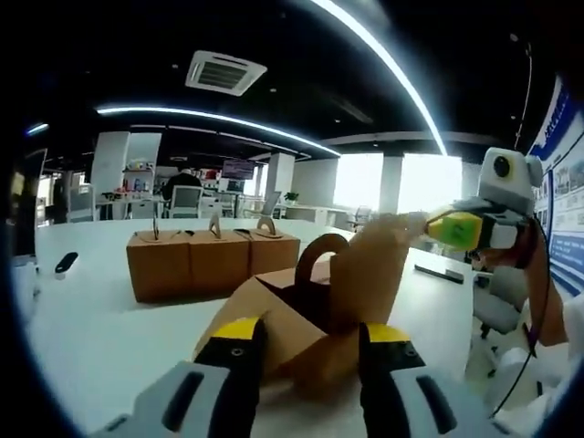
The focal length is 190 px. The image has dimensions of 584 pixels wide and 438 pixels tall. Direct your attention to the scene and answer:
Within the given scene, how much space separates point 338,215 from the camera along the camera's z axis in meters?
4.73

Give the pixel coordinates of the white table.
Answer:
(91,338)

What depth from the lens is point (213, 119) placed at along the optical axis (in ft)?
11.33

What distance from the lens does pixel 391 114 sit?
2.80 metres

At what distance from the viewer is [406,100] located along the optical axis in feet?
7.26

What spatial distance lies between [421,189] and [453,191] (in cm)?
78.3

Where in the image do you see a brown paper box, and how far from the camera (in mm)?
(270,310), 122 mm

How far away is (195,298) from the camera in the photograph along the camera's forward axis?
23.4cm

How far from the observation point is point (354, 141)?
4.25 meters

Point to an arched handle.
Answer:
[315,255]

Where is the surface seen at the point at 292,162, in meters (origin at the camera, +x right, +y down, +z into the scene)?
(-0.426, -2.221, 5.686)

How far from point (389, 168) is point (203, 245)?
4847mm

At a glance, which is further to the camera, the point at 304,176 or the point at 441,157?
the point at 304,176

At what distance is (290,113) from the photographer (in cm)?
329.5

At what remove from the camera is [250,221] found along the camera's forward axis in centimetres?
104.0

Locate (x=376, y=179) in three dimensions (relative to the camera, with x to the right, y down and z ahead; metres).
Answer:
(1.760, -1.384, 4.474)

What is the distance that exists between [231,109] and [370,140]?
3139 millimetres

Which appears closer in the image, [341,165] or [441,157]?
[441,157]

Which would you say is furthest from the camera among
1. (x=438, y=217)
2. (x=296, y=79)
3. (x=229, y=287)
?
(x=296, y=79)

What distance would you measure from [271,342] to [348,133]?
4.82 meters
